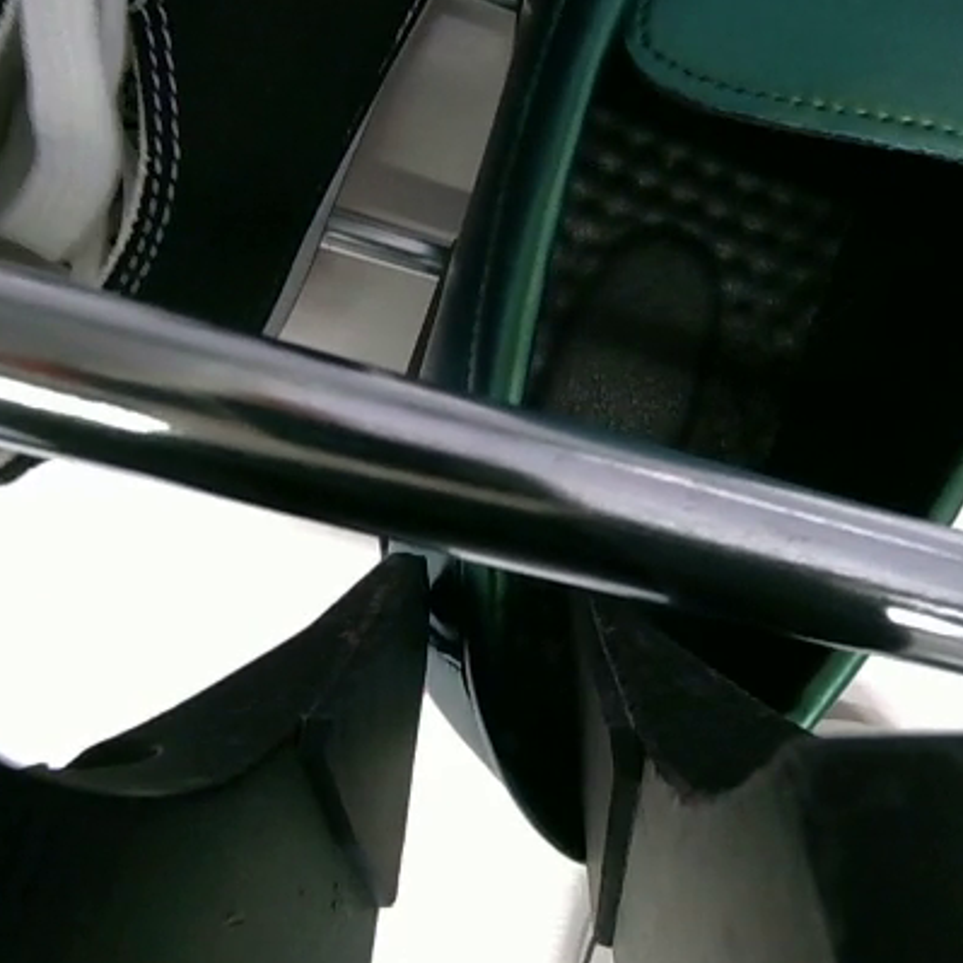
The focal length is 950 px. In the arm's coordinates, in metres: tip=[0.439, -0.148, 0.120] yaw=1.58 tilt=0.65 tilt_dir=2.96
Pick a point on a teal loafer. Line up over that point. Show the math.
Teal loafer: at (814, 242)
Spot straight below the gripper: (493, 574)
Gap right in the image ≈ 0.088 m
Gap up in the image ≈ 0.049 m
Image right, in the arm's axes = (cos(yaw), sin(yaw)) = (cos(1.58), sin(1.58)) = (-0.009, 1.000)
Image up, in the arm's axes = (-sin(yaw), cos(yaw)) = (-1.000, -0.009)
Move = gap right × image right + gap up × image up = 0.088 × (-0.009, 1.000) + 0.049 × (-1.000, -0.009) = (-0.050, 0.088) m
Goal = tip + move = (0.439, -0.148) + (-0.050, 0.088) = (0.389, -0.060) m
Length of the move = √((-0.050)² + 0.088²) = 0.101 m
Lined up already (within 0.02 m)? 0.101 ≥ 0.02, so no
